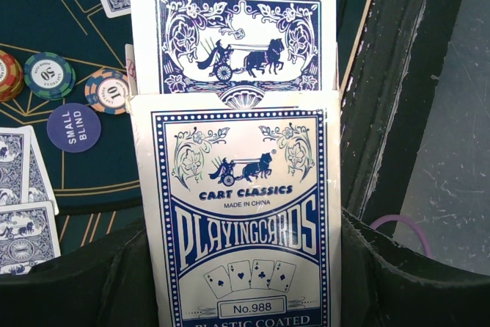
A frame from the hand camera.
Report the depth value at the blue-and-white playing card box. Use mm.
99 millimeters.

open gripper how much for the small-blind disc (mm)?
49 millimeters.

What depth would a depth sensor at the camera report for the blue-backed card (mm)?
96 millimeters.

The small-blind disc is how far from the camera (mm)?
298 millimeters.

